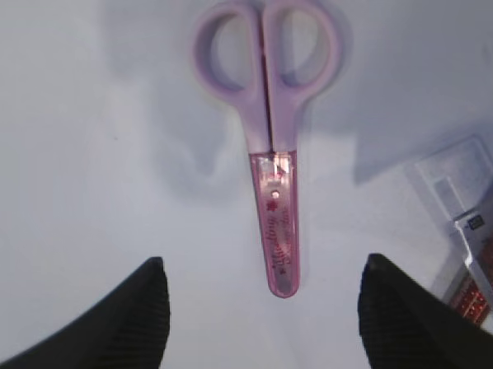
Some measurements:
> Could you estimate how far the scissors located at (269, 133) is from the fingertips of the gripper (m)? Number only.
0.056
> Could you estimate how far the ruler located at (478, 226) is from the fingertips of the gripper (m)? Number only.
0.083
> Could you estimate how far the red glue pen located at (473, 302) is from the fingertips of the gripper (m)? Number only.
0.100
